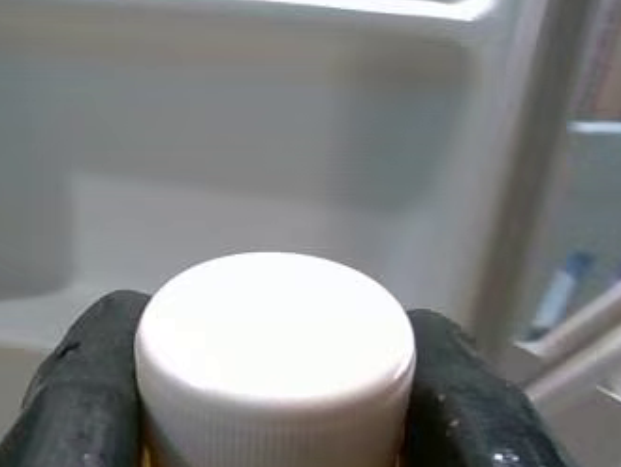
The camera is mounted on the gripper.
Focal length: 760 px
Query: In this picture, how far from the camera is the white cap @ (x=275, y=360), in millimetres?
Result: Estimated at 70 millimetres.
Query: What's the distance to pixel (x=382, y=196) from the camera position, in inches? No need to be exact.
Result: Looks like 17 inches.
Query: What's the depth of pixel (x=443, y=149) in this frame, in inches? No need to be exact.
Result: It's roughly 16 inches from the lens.
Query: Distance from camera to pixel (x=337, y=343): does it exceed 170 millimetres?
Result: No
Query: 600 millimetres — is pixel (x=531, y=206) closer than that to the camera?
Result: Yes
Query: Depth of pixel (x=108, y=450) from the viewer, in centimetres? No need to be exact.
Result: It's 6 centimetres away.
